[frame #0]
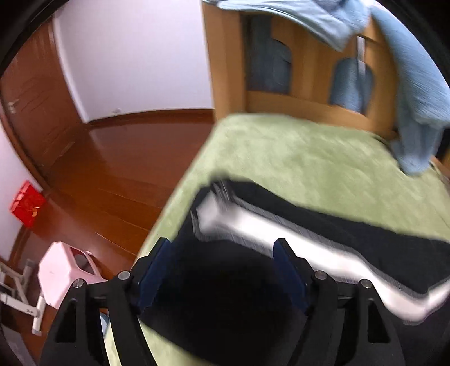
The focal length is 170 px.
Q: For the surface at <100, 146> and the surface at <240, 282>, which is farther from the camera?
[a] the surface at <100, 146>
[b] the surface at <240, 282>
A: [a] the surface at <100, 146>
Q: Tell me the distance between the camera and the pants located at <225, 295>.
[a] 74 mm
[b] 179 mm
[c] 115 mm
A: [b] 179 mm
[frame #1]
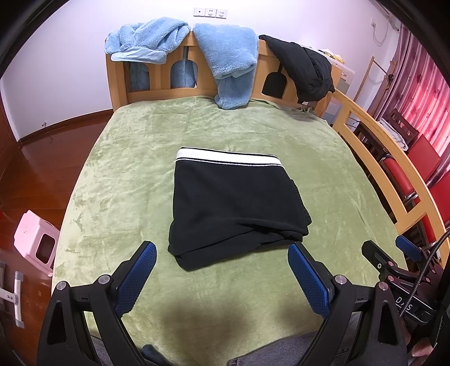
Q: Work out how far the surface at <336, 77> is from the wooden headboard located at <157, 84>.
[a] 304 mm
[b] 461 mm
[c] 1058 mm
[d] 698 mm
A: [c] 1058 mm
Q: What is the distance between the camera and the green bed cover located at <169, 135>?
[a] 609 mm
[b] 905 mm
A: [a] 609 mm
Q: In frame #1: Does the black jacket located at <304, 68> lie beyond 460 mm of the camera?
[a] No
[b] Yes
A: [b] Yes
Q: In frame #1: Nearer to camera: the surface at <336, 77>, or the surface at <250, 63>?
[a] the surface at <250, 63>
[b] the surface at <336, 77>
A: [a] the surface at <250, 63>
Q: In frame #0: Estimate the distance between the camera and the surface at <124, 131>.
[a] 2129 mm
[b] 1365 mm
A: [b] 1365 mm
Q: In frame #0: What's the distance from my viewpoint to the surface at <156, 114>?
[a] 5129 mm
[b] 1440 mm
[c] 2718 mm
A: [b] 1440 mm
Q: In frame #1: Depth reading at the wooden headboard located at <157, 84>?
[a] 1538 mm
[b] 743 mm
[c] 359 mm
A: [b] 743 mm
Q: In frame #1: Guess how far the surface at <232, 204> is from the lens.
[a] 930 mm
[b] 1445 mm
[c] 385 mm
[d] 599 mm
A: [c] 385 mm
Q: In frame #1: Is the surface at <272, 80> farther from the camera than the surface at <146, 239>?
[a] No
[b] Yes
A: [b] Yes
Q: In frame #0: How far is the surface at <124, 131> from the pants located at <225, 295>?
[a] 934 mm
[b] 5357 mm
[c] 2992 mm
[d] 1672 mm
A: [d] 1672 mm
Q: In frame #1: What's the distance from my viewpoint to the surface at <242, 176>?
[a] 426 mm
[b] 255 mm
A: [a] 426 mm
